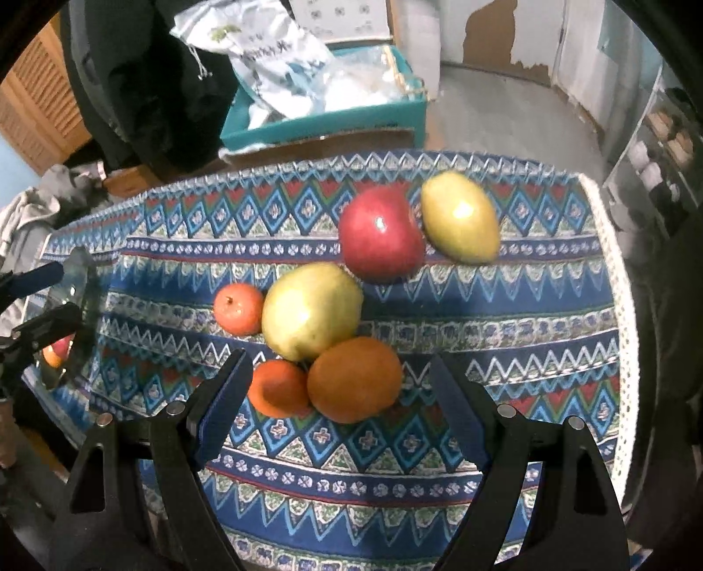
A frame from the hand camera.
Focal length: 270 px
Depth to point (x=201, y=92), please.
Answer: 16.9 in
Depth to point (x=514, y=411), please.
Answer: 2.7 in
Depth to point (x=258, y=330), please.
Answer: 8.4 in
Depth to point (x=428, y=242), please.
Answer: 9.3 in
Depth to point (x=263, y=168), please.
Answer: 10.6 in
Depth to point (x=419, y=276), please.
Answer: 9.0 in
